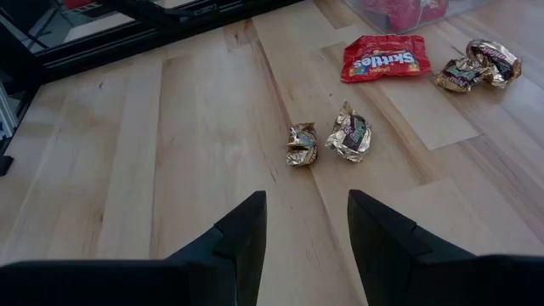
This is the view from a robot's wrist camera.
depth excess of the spot at pixel (338, 80) over the spot at pixel (468, 72):
5.3 centimeters
dist the spot at pixel (363, 150) to the spot at pixel (195, 212):
14.3 centimeters
Euclidean distance the spot at pixel (71, 128) to the spot at pixel (338, 80):
31.8 centimeters
the spot at pixel (195, 212) camera distance:
22.5 centimeters
the spot at pixel (71, 128) distance from lens:
33.0 centimeters
measured depth of the spot at pixel (242, 70):
33.2 centimeters
larger camera distance the spot at pixel (363, 150) or the spot at pixel (46, 205):
The spot at pixel (46, 205)
distance between the spot at pixel (242, 70) and the spot at pixel (46, 205):
24.5 centimeters
